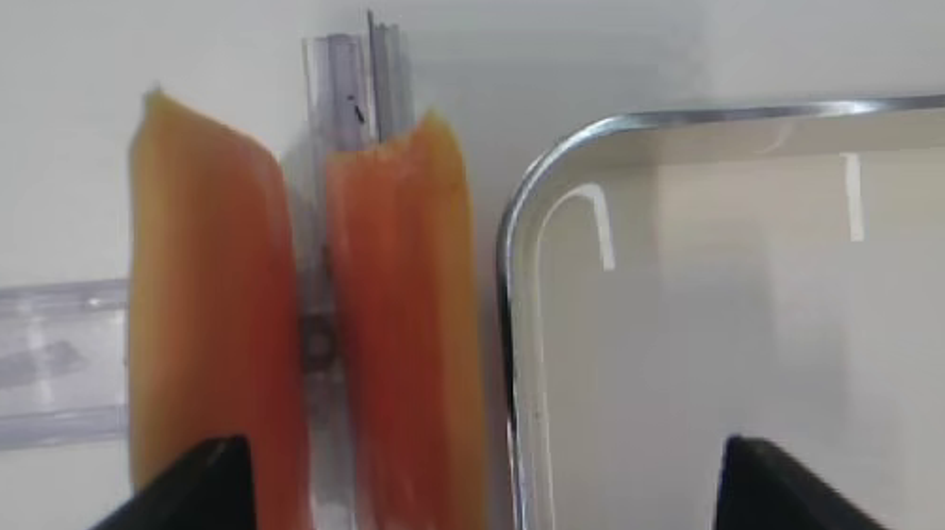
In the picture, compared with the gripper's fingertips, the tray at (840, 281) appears higher.
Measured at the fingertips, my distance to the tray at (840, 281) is 137 mm.
